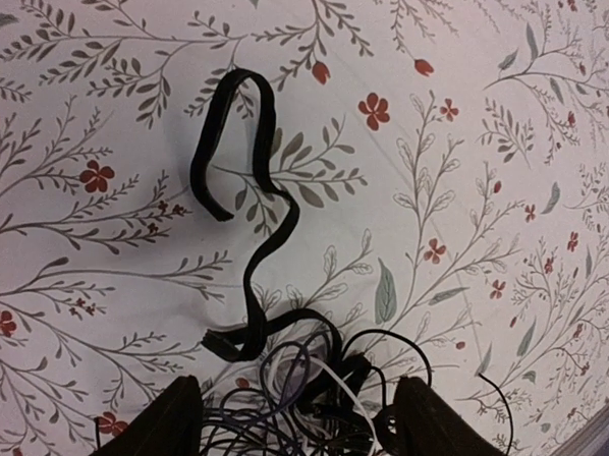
Prompt: Need depth of the surface at column 100, row 287 from the camera. Round it.
Response: about 5 in

Prompt: distance from camera to the surface at column 64, row 29? Round it.
Response: about 4 in

Prompt: checking depth order, the surface at column 301, row 416 or the surface at column 567, row 391 nearer the camera?
Response: the surface at column 301, row 416

Prompt: Distance of the surface at column 64, row 29 relative to the surface at column 100, row 287? Round it.
Response: about 5 in

Prompt: Roughly how far is the surface at column 449, row 369 from the surface at column 301, row 416 in the actual scene? Round it.
Response: about 4 in

Prompt: Report the depth value at the surface at column 390, row 385. Round it.
Response: about 7 in

